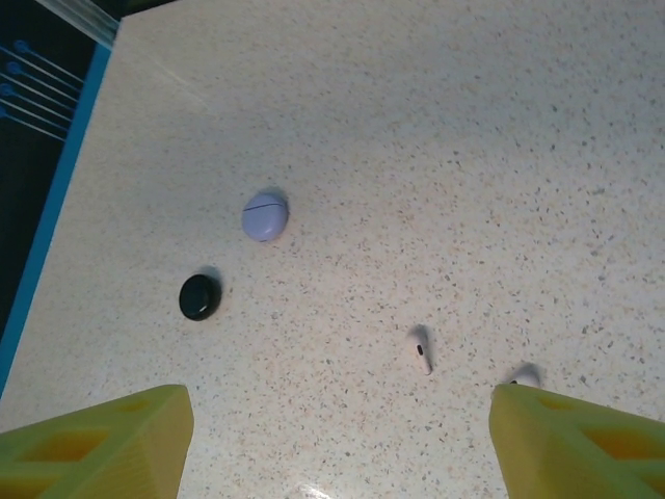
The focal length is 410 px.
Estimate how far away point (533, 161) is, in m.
0.308
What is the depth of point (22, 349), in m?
0.595
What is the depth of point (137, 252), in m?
0.515
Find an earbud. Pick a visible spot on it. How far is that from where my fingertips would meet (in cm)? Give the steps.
Where the fingertips would meet: pixel (340, 404), depth ≈ 9.3 cm
Earbud: pixel (417, 338), depth ≈ 31.9 cm
Ahead = object depth − fingertip depth = 31.9 − 9.3 = 22.6 cm
Right of the fingertips ≈ 6.4 cm
Down from the fingertips ≈ 3.2 cm
Distance = √(ahead² + right² + down²) = √(22.6² + 6.4² + 3.2²) = 23.7 cm
